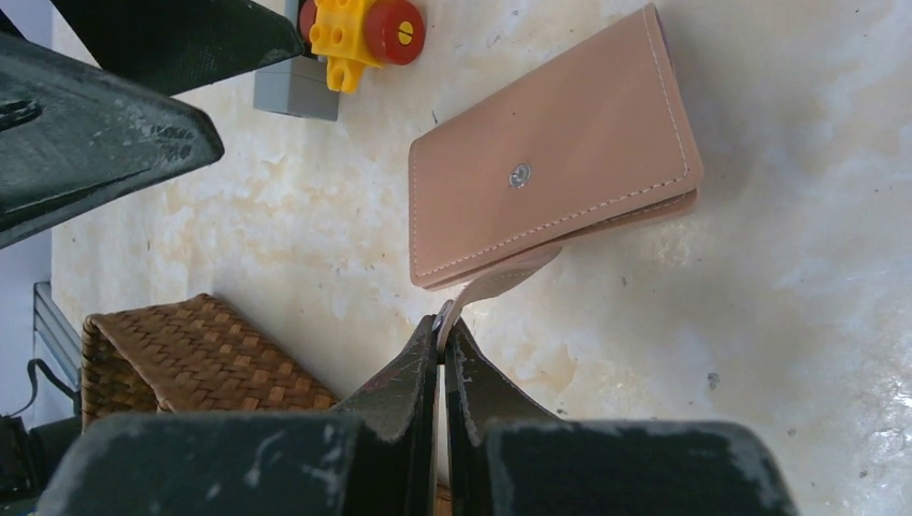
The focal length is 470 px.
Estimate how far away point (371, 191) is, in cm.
24.7
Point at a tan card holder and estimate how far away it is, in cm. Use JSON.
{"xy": [565, 161], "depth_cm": 14.4}
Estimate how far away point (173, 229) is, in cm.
38.7
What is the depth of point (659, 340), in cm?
16.7
